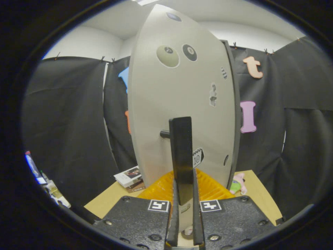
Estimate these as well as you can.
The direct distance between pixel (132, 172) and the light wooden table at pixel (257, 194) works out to 90.2cm.
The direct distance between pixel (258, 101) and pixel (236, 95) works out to 71.1cm.
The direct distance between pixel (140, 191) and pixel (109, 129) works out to 78.2cm.
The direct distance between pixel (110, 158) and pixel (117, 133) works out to 34.6cm.
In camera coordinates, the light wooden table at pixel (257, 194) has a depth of 39.9cm.
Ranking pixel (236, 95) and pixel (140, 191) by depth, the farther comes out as pixel (140, 191).
